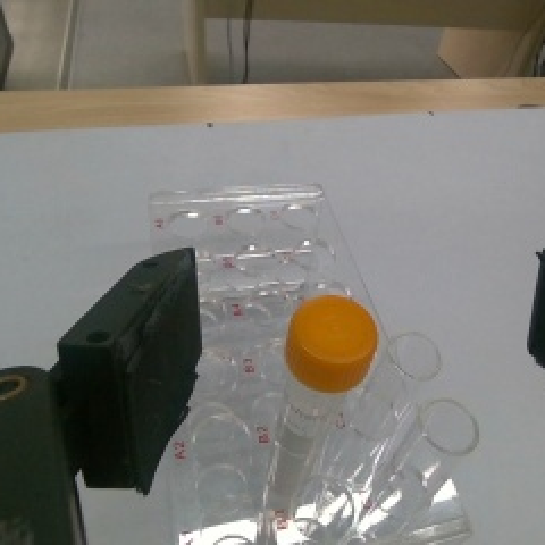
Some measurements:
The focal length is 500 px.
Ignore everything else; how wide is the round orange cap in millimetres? 20 millimetres
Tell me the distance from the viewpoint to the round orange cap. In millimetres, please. 112 millimetres
